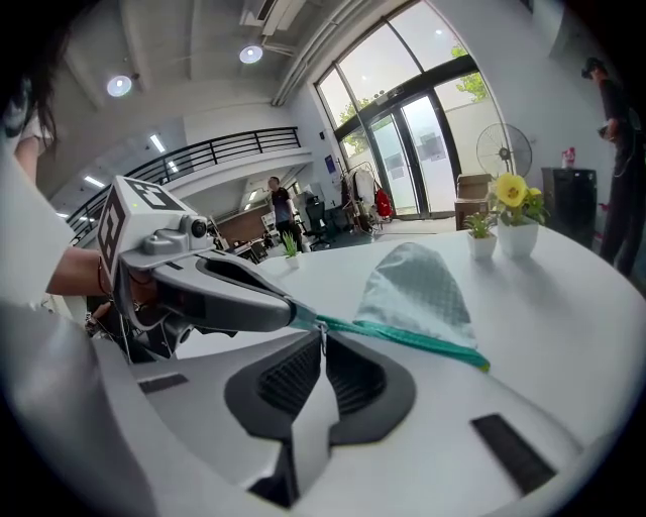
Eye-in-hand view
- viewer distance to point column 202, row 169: 280 cm
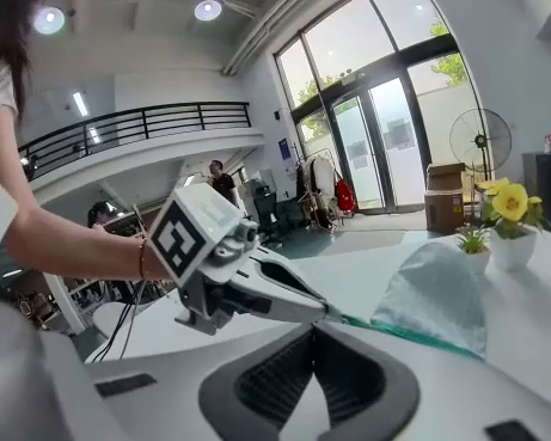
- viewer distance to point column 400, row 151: 247 cm
